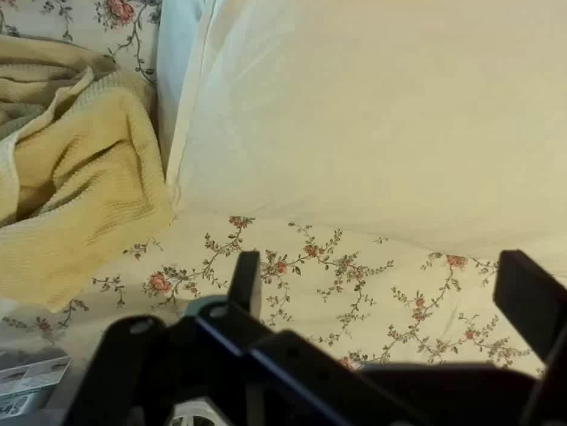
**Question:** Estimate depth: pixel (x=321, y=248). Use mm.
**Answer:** Maybe 643 mm.

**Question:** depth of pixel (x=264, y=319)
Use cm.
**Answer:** Around 68.0 cm.

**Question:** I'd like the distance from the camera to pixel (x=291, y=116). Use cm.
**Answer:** Roughly 45.7 cm.

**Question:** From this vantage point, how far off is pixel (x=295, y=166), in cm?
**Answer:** It's about 49.4 cm away.

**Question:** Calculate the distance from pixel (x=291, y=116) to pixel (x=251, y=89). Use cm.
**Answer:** Roughly 4.8 cm.

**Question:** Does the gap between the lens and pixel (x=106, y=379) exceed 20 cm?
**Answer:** no

